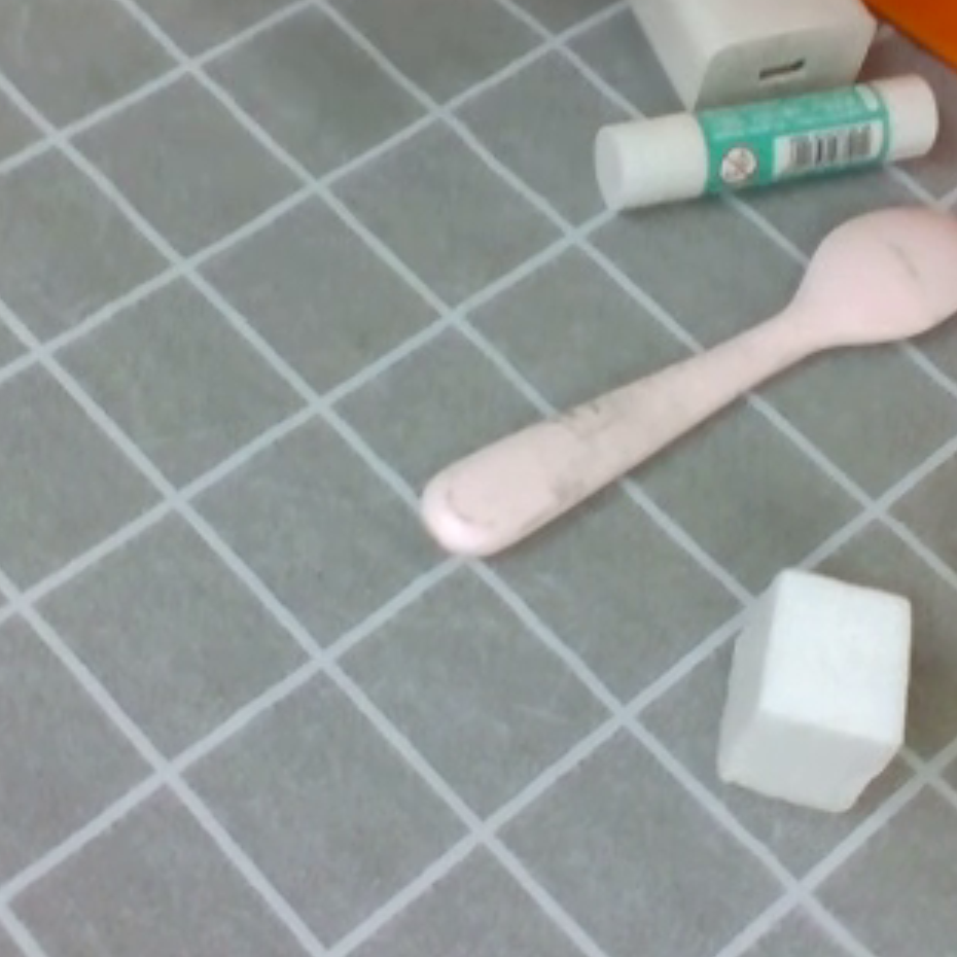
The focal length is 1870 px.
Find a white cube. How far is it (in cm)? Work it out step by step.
Pixel: (813, 720)
Opposite edges: (800, 803), (837, 581)
Span in pixels = √((837 − 800)² + (803 − 581)²) = 225 px
Actual span ≈ 4.6 cm
Depth = focal length × actual span ÷ span in pixels = 1870 × 4.6 ÷ 225 = 38.2 cm
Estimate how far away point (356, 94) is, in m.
0.468
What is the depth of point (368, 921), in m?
0.358
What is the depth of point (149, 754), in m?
0.372
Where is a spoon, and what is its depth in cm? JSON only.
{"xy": [896, 273], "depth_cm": 44.2}
